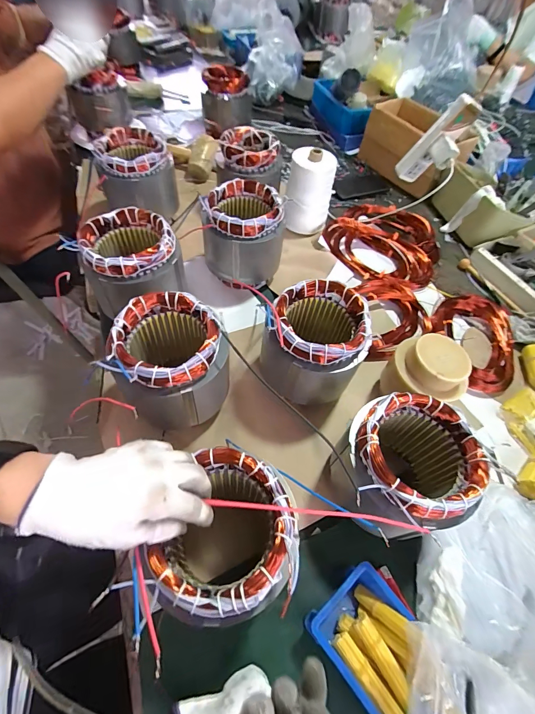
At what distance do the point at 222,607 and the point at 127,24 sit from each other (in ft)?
6.065

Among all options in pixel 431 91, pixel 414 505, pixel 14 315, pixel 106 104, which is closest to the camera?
pixel 414 505

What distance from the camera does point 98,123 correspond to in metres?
0.973

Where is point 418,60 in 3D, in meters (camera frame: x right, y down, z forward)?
(0.480, -0.945, 1.055)

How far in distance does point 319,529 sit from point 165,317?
1.214ft

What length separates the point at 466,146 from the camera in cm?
92.1

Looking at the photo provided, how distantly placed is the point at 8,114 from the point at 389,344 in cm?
91.2

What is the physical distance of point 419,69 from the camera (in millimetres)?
1045

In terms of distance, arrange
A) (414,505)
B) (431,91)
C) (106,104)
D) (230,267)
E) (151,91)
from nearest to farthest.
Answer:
(414,505) → (230,267) → (106,104) → (431,91) → (151,91)

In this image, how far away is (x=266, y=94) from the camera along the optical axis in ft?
4.211

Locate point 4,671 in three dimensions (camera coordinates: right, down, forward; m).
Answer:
(-0.226, 0.270, 0.285)

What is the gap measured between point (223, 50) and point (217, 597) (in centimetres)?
218.7

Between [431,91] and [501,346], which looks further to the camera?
[431,91]

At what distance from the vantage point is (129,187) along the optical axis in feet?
2.786

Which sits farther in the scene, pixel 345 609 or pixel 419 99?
pixel 419 99

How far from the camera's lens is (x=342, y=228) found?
0.829 meters

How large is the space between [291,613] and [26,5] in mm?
1571

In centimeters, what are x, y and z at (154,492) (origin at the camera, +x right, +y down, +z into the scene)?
(-8.7, 10.4, 25.4)

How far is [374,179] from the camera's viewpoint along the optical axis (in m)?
1.013

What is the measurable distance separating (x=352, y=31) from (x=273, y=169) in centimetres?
83.9

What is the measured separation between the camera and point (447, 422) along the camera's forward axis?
0.406m

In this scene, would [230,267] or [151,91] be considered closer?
[230,267]

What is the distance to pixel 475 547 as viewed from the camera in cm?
43.0
